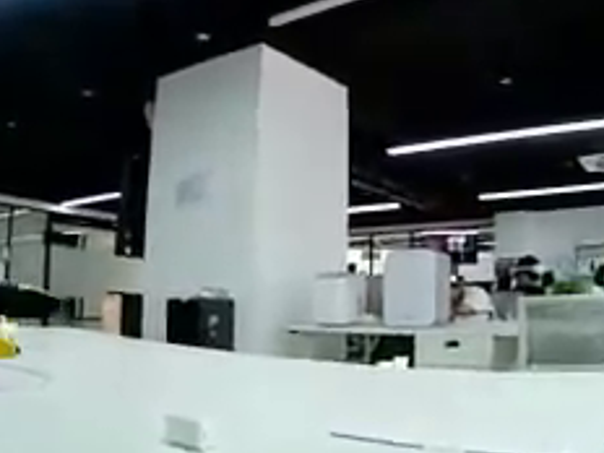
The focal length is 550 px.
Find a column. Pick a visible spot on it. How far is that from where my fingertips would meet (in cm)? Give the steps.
Where the fingertips would meet: pixel (345, 429), depth ≈ 12.8 cm
Column: pixel (248, 180), depth ≈ 344.4 cm
Forward = object depth − fingertip depth = 344.4 − 12.8 = 331.6 cm
Right of the fingertips ≈ -32.8 cm
Down from the fingertips ≈ -20.3 cm
Distance = √(forward² + right² + down²) = √(331.6² + (-32.8)² + (-20.3)²) = 333.8 cm
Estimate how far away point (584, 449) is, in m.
0.49
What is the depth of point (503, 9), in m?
3.29
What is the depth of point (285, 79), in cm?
373.4
